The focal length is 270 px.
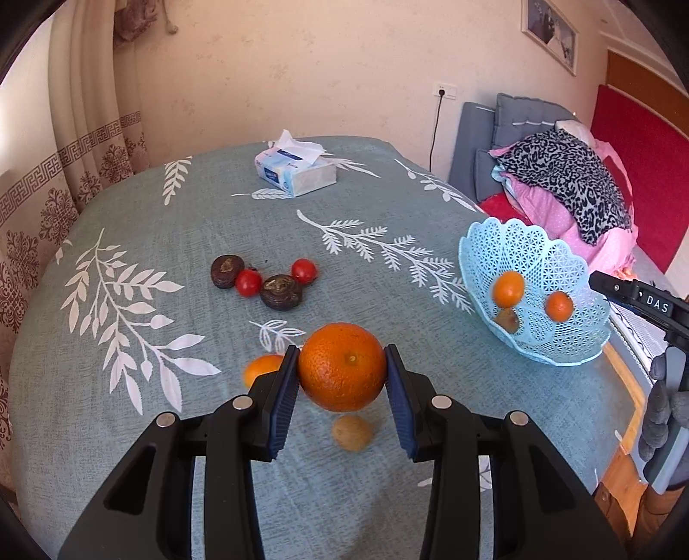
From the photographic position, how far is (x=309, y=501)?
13.6cm

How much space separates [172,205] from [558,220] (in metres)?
1.445

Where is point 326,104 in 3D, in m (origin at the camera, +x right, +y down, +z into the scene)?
(-0.071, -0.822, 1.008)

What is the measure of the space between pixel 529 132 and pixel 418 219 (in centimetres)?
156.4

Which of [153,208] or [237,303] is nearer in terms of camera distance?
[237,303]

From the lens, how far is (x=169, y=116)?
761 mm

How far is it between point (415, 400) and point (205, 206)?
0.416 m

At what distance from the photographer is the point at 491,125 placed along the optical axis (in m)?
1.222

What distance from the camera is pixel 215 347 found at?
0.217 metres

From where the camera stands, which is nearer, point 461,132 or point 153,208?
point 153,208

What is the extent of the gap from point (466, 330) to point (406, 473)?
0.154 metres

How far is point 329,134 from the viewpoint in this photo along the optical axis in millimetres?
1121

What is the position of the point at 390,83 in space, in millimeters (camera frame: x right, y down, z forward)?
(242, -993, 1020)

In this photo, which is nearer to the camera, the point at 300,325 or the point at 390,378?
the point at 390,378

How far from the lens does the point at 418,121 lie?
121.8 cm

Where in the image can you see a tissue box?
(294,170)

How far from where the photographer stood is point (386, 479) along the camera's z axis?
14.6cm

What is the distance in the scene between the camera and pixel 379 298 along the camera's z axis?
0.890ft

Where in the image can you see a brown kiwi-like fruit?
[352, 432]
